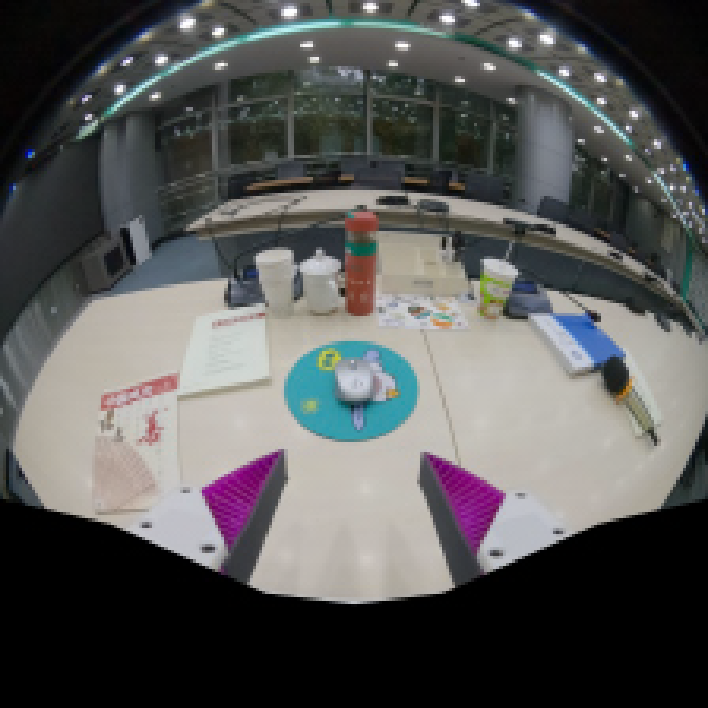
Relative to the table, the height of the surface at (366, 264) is 124 mm.
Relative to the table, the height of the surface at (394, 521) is 0 mm.
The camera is 347 mm above the table.
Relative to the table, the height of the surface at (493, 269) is 132 mm.
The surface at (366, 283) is 81 mm above the table.
